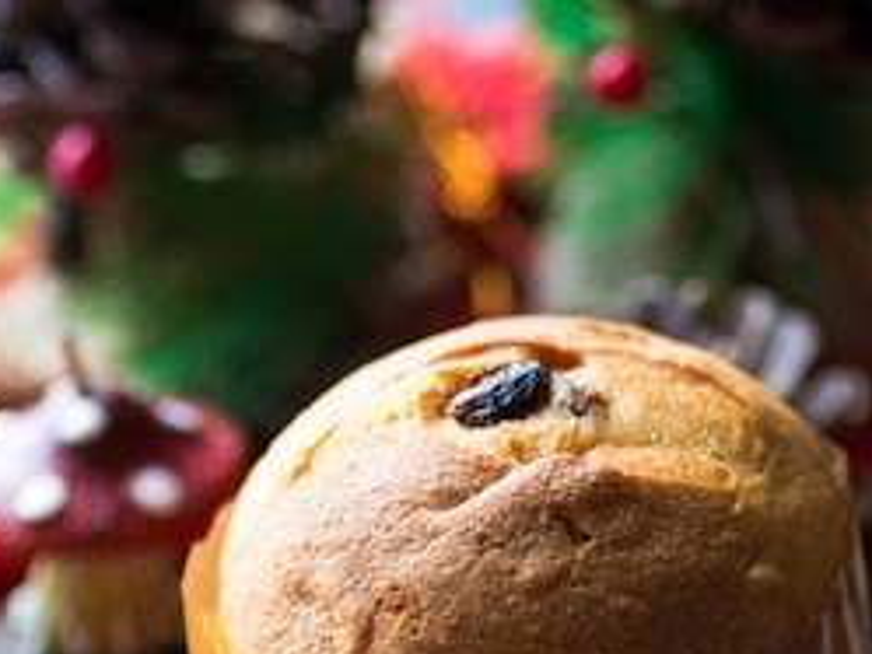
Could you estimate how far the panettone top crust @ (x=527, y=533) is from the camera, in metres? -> roughly 0.47 m
